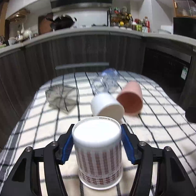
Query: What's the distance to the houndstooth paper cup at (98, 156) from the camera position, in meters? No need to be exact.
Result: 0.08 m.
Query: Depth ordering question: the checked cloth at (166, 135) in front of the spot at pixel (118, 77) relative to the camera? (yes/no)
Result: Yes.
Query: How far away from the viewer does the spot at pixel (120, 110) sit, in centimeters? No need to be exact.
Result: 20 cm.
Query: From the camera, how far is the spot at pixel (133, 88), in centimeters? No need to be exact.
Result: 24 cm.
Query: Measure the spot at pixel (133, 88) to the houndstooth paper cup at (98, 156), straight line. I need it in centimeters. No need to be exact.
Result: 21 cm.
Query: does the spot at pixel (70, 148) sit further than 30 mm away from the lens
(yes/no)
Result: Yes.
